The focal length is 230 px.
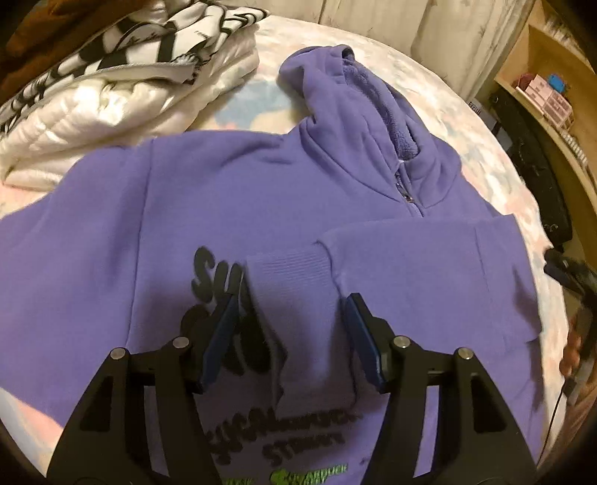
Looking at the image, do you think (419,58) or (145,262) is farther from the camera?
(419,58)

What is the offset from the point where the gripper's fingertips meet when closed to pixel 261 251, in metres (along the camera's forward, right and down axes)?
(0.000, -0.018, -0.027)

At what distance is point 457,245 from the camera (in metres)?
0.171

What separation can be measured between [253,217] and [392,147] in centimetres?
15.2

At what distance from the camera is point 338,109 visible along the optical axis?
183mm

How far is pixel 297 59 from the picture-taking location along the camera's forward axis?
22.0cm

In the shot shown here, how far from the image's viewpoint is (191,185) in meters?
0.132

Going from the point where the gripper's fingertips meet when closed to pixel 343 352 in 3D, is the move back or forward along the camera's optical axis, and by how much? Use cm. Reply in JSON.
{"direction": "back", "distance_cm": 2.6}

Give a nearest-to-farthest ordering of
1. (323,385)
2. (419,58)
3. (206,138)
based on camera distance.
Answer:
(323,385) → (206,138) → (419,58)

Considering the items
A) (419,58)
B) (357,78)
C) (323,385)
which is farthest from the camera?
(419,58)

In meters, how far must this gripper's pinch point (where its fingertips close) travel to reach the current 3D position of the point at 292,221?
0.047

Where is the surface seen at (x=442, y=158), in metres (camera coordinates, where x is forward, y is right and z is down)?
(0.212, 0.167, -0.089)

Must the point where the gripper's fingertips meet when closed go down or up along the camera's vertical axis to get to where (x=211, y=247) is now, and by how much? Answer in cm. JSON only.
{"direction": "up", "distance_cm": 2.9}

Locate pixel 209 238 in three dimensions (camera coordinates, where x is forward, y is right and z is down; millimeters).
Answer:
(124, -48, 1)

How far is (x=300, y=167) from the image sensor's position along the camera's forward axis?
0.554 feet

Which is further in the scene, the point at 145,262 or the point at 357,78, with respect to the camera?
the point at 357,78

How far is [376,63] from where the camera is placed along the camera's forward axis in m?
0.435

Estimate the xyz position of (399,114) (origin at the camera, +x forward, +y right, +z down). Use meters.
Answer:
(0.203, 0.111, -0.130)

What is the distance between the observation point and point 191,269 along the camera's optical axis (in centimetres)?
11.4

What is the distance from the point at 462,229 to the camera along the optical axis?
0.600 feet

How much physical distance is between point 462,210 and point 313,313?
20.7 centimetres

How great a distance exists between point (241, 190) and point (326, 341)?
0.340 feet

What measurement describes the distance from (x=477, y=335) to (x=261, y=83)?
354 mm

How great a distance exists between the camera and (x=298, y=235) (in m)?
0.141

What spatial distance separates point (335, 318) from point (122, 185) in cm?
14.3

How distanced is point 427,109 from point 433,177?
28.2 centimetres

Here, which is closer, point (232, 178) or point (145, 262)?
point (145, 262)
